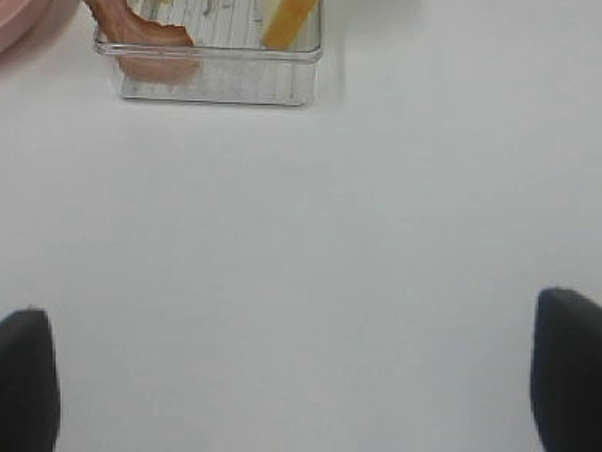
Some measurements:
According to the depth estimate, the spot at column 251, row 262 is 40.8cm from the camera.
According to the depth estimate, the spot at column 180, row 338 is 38.2cm from the camera.
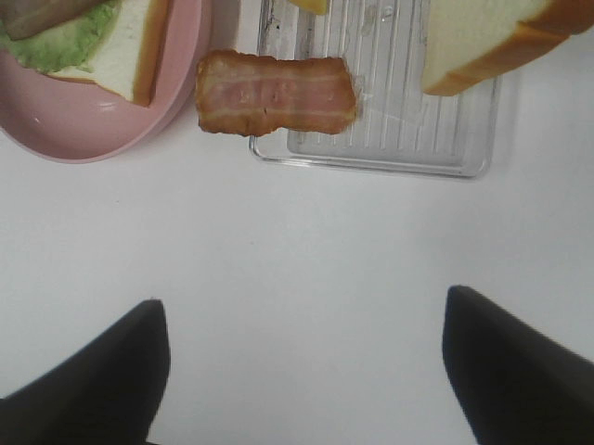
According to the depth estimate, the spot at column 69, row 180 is 37.1cm from the camera.
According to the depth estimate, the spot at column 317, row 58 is 30.6cm from the camera.
